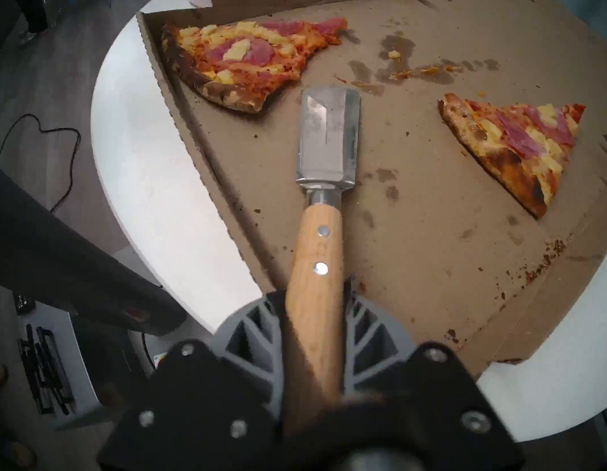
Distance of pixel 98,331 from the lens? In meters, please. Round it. approximately 0.58m
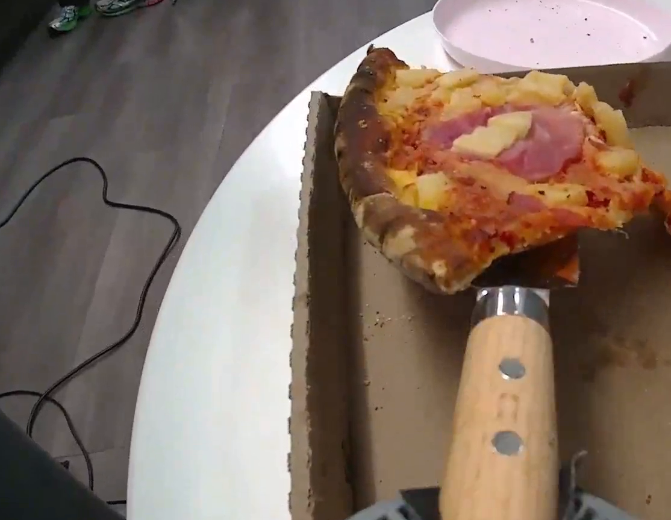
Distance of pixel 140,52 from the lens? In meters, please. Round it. approximately 2.50m
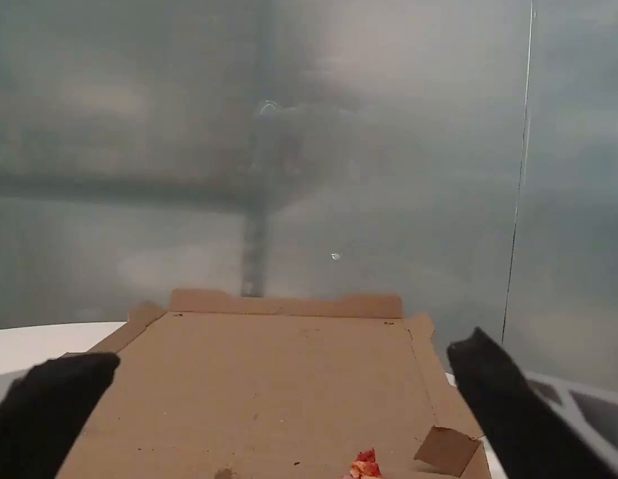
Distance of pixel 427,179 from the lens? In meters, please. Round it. approximately 0.92m
